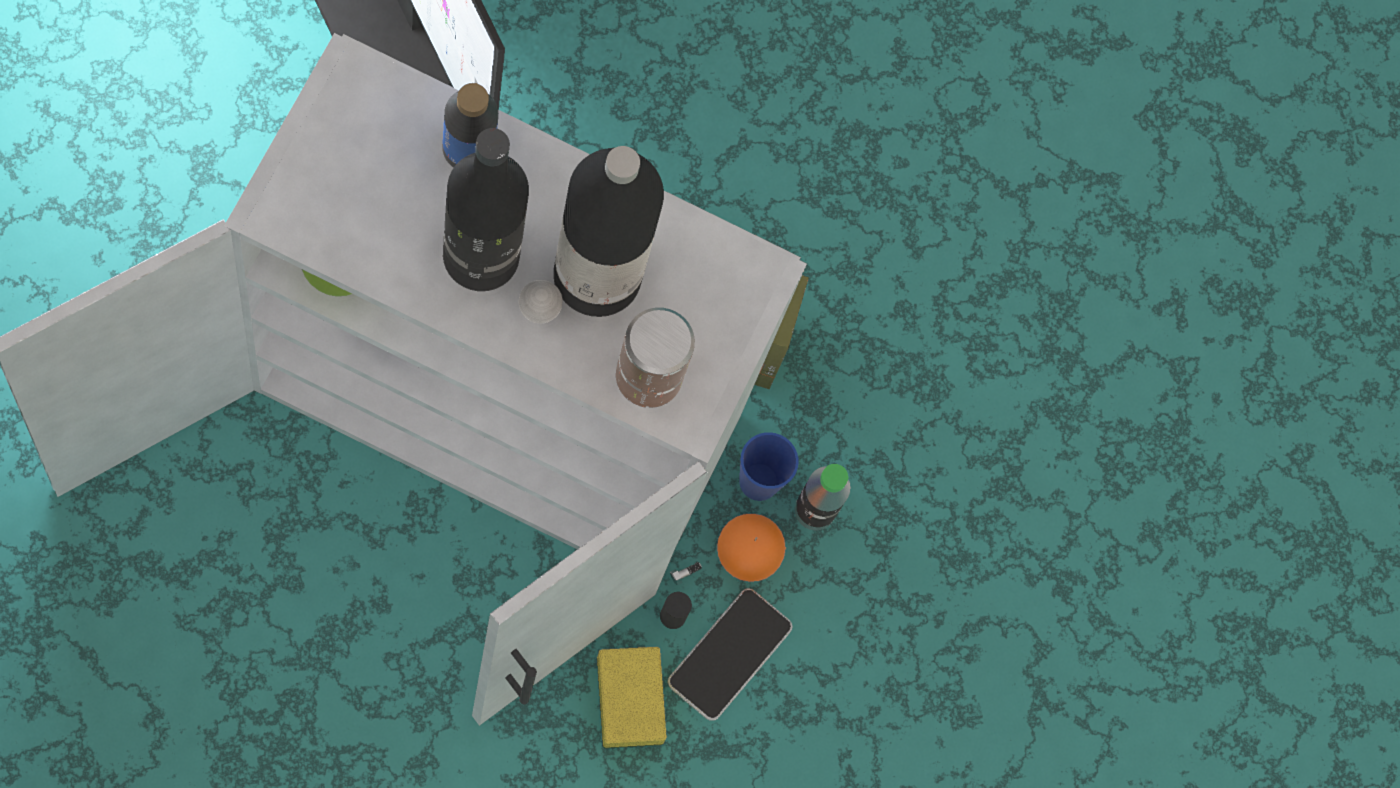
[request] Quick one: the spot at column 804, row 531 or the bottle at column 607, row 231, which is farther out from the camera? Reply in plain English.
[reply] Checking the bottle at column 607, row 231 against the spot at column 804, row 531, the farther from the camera turns out to be the spot at column 804, row 531.
[request] Could you estimate how far the cup at column 767, row 465 is from the camera? Reply in plain English.
[reply] The depth of the cup at column 767, row 465 is 3.40 m.
[request] Length of the straight line joining the bottle at column 607, row 231 and the cylinder at column 675, row 610? Reply in plain English.
[reply] The vector from the bottle at column 607, row 231 to the cylinder at column 675, row 610 has a length of 0.77 m.
[request] Depth of the cylinder at column 675, row 610 from the viewer? Reply in plain English.
[reply] The range from the camera to the cylinder at column 675, row 610 is 3.28 m.
[request] The spot at column 757, row 604 to the cup at column 767, row 465, how far? Reply in plain English.
[reply] The vector from the spot at column 757, row 604 to the cup at column 767, row 465 has a length of 0.17 m.
[request] Estimate the distance from the camera to the spot at column 757, row 604. Reply in plain English.
[reply] The camera depth at the spot at column 757, row 604 is 3.35 m.
[request] The spot at column 449, row 261 or the spot at column 723, row 463: which one is farther away from the camera? Reply in plain English.
[reply] Seen from the camera, of the spot at column 449, row 261 and the spot at column 723, row 463 the further one is the spot at column 723, row 463.
[request] Give me the depth of the spot at column 126, row 456. Reply in plain English.
[reply] The spot at column 126, row 456 lies at roughly 3.31 m from the camera.
